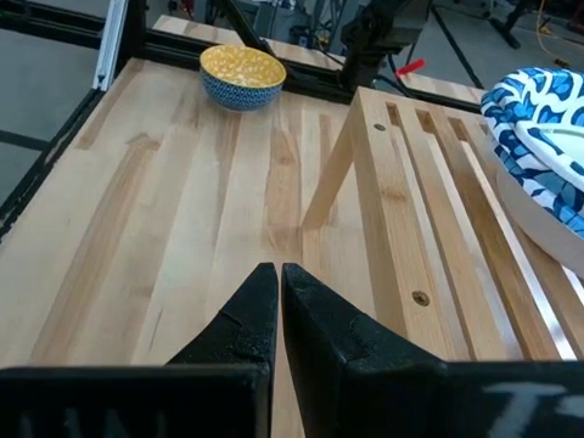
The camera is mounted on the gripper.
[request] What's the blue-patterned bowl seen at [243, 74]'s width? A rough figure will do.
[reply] Something like 12 centimeters.
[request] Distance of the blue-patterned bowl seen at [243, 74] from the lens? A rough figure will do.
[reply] The camera is 58 centimeters from the blue-patterned bowl seen at [243, 74].
